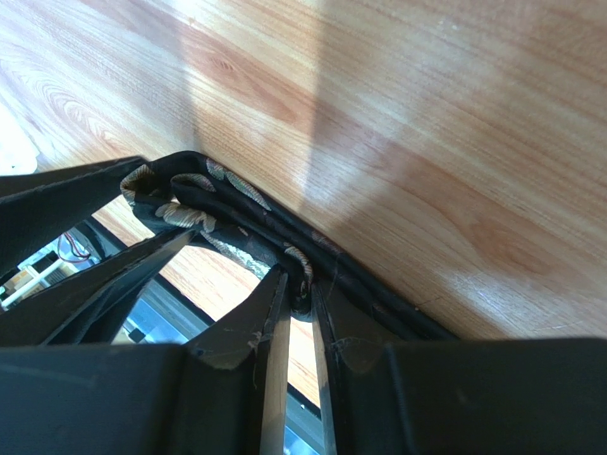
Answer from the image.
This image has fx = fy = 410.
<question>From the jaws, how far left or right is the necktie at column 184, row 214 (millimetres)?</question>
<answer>44 millimeters to the left, approximately.</answer>
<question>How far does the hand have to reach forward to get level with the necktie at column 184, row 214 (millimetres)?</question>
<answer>Estimated 16 millimeters.</answer>
